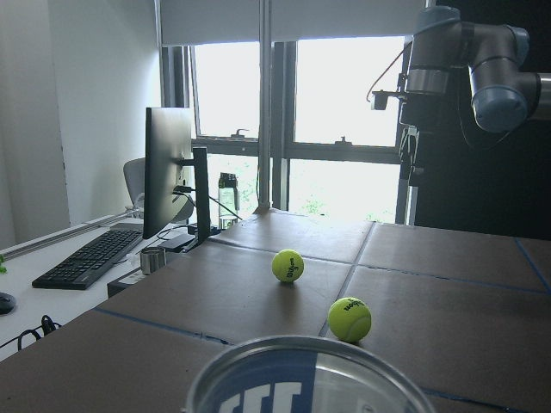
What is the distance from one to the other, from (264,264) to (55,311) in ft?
1.583

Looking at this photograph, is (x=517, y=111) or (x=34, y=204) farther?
(x=34, y=204)

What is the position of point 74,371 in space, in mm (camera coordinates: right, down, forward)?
(-273, 220, 541)

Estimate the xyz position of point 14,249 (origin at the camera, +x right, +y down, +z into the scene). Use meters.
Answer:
(-0.809, 0.127, 1.234)

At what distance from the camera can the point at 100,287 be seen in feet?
3.337

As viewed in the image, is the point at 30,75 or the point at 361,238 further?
the point at 30,75

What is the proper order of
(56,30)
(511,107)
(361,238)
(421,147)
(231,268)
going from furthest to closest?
(56,30) → (361,238) → (231,268) → (421,147) → (511,107)

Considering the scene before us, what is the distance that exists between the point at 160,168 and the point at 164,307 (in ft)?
1.372

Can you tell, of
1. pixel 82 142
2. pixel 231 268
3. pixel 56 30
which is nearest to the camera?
pixel 231 268

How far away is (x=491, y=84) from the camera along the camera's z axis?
65.1cm

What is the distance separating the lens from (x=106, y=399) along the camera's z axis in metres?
0.492

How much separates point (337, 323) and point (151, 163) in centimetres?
58.3

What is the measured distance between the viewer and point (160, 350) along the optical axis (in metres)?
0.594

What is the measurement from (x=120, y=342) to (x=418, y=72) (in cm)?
68.2

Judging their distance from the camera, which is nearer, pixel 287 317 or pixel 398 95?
pixel 287 317

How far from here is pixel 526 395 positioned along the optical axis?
514 millimetres

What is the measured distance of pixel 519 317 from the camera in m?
0.714

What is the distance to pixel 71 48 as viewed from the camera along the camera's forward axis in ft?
7.029

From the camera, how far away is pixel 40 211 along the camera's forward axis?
88.85 inches

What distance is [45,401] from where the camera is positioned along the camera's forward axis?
484 millimetres

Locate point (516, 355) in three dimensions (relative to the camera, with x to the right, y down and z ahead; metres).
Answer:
(0.363, 0.221, 0.600)

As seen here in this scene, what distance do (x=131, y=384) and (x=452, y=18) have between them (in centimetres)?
77.4

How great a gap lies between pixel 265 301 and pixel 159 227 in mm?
435
